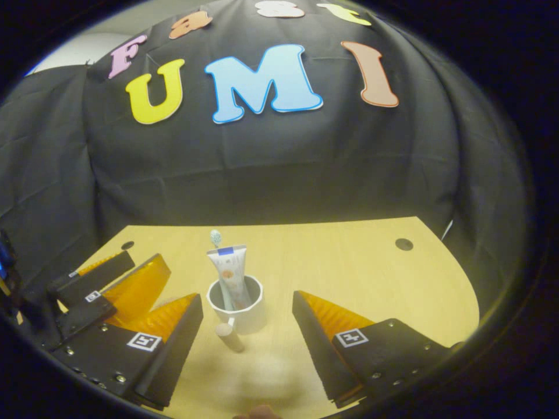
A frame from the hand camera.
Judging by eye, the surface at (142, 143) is fifty-three centimetres from the camera.
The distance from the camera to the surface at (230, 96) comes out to forty-five centimetres.
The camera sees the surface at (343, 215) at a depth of fifty-six centimetres.
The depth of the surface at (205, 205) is sixty centimetres.
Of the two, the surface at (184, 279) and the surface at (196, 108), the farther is the surface at (196, 108).
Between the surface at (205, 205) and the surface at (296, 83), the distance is fifty-three centimetres.
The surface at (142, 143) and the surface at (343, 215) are seventy-seven centimetres apart.
